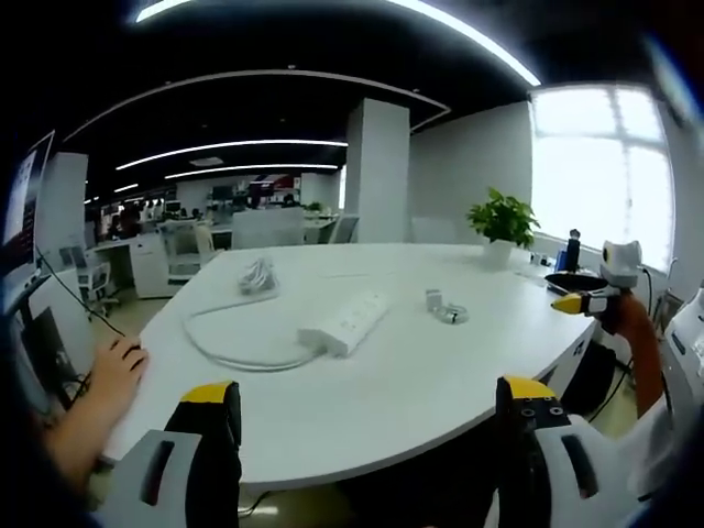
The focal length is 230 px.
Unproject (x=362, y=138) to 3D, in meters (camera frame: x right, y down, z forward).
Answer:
(-0.009, -1.860, 2.736)

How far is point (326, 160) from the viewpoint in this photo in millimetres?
5335

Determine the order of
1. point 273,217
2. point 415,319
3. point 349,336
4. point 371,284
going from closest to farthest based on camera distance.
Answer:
point 349,336 → point 415,319 → point 371,284 → point 273,217

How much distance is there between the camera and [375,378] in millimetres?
294

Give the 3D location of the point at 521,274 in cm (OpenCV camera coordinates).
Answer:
(71.1, -1.0, 87.0)

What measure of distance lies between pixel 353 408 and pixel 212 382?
0.634ft

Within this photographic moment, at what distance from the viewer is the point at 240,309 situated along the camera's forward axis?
0.468 m

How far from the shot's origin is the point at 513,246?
3.063ft

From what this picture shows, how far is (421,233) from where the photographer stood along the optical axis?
173.5 centimetres

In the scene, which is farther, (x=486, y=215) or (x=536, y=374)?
(x=486, y=215)

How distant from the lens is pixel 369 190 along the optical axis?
2999mm

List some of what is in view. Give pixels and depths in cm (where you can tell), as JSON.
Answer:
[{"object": "potted green plant", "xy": [502, 226], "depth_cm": 90.8}, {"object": "small ring", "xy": [450, 316]}, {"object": "bright window", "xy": [600, 165]}, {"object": "large white desk", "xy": [440, 380], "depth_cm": 28.9}, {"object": "small white charger", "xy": [432, 298], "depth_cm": 50.5}, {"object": "white power strip", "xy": [344, 323], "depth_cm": 38.0}]

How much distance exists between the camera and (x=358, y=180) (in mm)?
2989

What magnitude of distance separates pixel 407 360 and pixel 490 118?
130.08 inches

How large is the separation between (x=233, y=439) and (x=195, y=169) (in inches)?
249.80

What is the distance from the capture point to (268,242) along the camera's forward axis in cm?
134.2

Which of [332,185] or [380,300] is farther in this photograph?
[332,185]

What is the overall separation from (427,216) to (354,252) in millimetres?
2923
